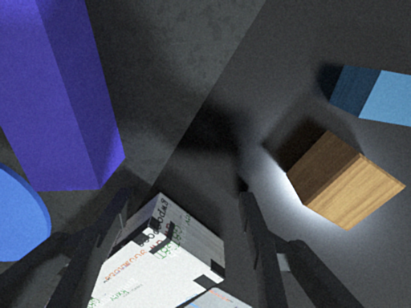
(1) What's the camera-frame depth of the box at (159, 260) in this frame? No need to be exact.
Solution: around 0.13 meters
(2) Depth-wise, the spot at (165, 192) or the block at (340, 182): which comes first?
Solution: the block at (340, 182)
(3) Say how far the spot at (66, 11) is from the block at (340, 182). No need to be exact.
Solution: around 0.14 meters
